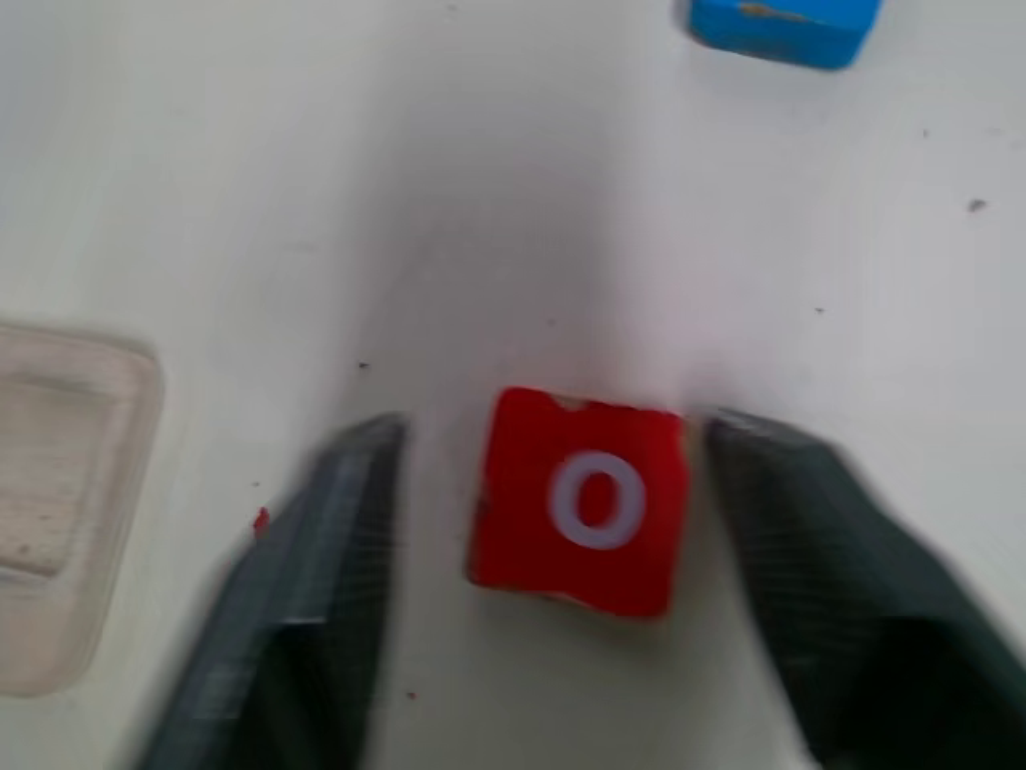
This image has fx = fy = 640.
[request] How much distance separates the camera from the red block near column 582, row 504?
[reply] 9.7 centimetres
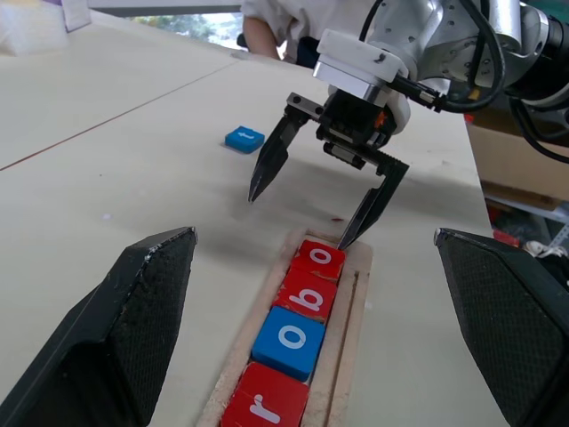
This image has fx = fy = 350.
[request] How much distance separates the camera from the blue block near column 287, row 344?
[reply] 18.5 centimetres
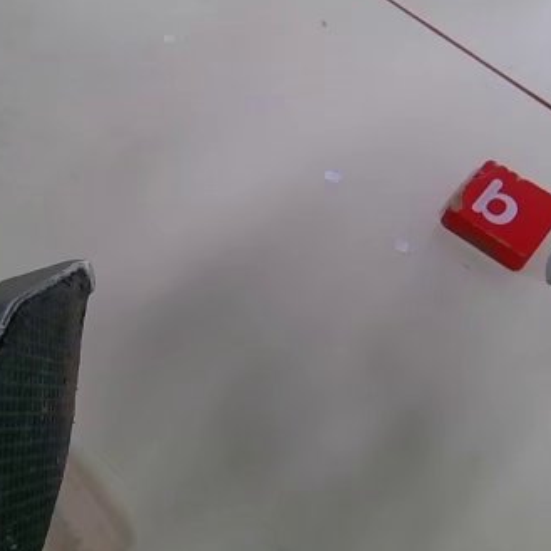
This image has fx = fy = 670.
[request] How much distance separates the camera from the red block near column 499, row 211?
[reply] 22.0 centimetres
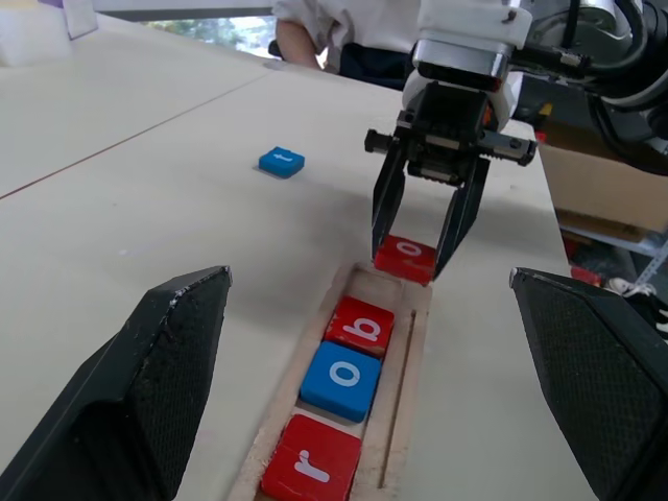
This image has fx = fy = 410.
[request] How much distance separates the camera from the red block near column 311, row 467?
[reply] 16.1 centimetres
